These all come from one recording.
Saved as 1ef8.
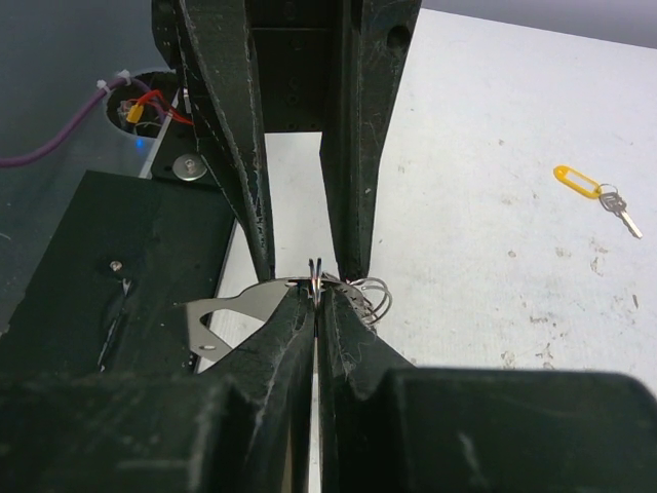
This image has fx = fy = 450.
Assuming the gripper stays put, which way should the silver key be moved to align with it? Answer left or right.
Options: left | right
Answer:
left
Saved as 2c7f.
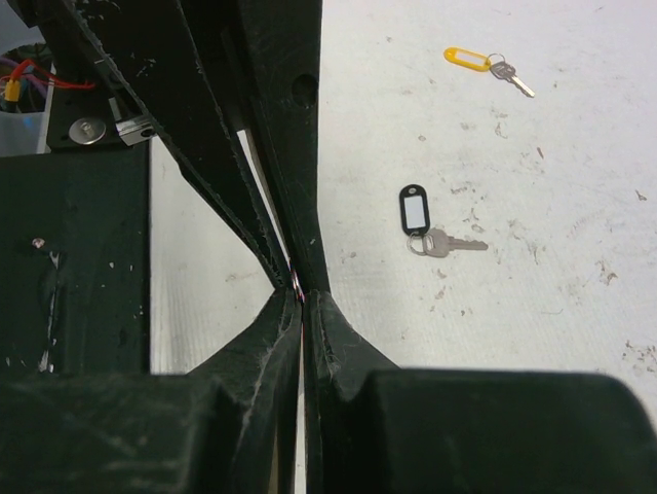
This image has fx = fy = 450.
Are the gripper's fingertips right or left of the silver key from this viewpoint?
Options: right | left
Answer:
left
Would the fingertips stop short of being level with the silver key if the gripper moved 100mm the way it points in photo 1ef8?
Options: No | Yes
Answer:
Yes
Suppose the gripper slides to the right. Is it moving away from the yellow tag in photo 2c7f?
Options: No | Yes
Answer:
No
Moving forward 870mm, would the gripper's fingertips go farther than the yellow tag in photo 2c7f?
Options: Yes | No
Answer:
Yes
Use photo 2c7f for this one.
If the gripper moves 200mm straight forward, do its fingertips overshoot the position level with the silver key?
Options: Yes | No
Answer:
No
